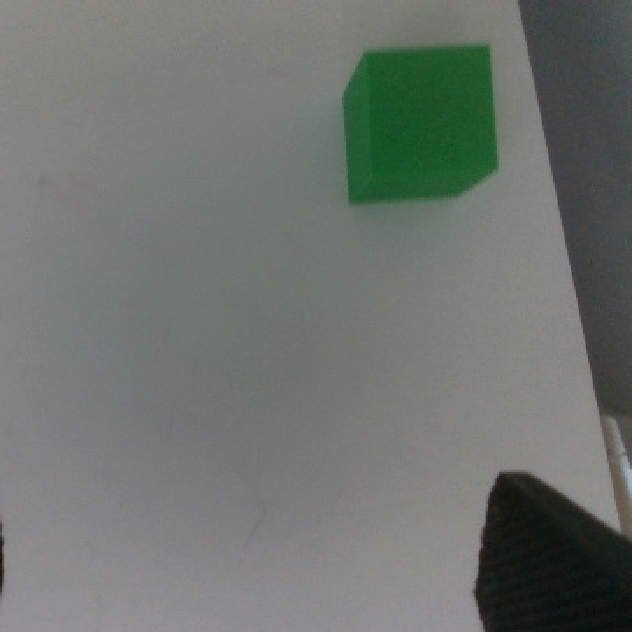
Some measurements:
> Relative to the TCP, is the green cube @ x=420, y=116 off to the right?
yes
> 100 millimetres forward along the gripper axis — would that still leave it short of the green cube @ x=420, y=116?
yes
